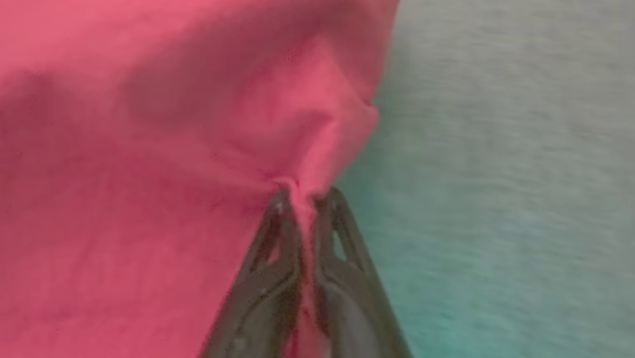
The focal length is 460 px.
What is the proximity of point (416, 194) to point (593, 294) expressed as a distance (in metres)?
0.055

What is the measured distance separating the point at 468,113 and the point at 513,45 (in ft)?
0.117

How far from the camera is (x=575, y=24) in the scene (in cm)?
17.2

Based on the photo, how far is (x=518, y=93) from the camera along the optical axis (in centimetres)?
15.8

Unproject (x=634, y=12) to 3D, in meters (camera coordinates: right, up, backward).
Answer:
(0.121, 0.063, -0.176)

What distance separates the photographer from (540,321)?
0.422 ft

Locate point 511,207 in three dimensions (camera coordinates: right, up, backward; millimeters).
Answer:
(58, -8, -141)

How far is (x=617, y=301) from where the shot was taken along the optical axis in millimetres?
130

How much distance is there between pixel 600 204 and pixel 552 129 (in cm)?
2.8

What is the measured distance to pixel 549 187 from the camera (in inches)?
5.67

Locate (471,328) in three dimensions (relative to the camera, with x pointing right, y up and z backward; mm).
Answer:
(42, -41, -128)

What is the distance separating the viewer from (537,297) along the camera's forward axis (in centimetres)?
13.1

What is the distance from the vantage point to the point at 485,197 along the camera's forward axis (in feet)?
0.468

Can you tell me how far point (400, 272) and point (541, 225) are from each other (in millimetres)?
45

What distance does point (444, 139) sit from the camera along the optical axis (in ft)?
0.495

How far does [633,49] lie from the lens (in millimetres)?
167
